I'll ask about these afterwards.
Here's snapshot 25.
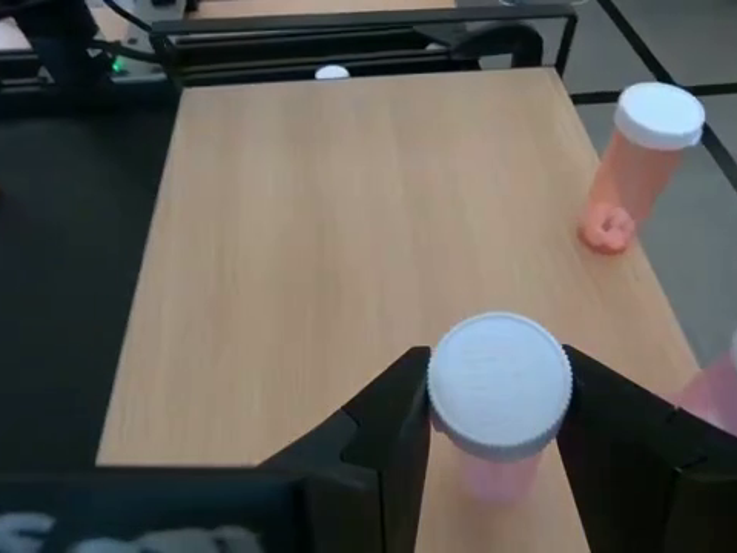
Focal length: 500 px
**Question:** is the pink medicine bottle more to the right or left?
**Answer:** right

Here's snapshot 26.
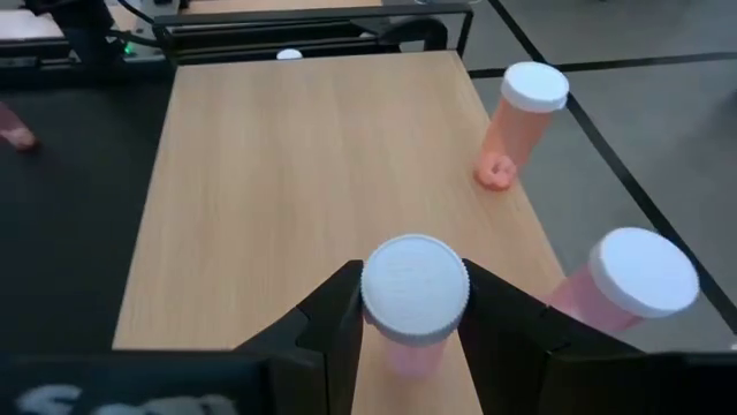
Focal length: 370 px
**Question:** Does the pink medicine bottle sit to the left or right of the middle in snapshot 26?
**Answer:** right

